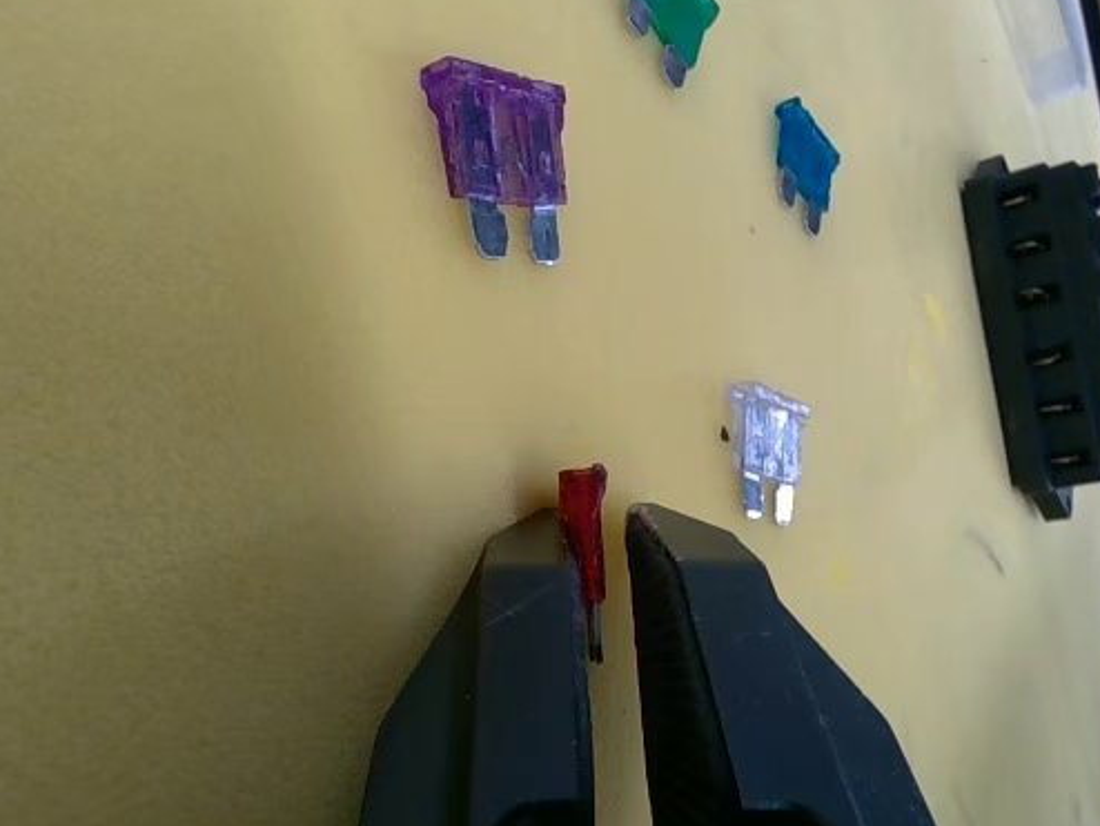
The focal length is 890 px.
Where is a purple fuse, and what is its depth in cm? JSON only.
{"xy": [502, 139], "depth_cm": 9.5}
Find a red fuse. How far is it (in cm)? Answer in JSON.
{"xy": [580, 526], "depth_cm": 9.4}
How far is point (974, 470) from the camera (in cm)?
22.2
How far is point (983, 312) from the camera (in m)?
0.250
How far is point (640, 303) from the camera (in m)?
0.112
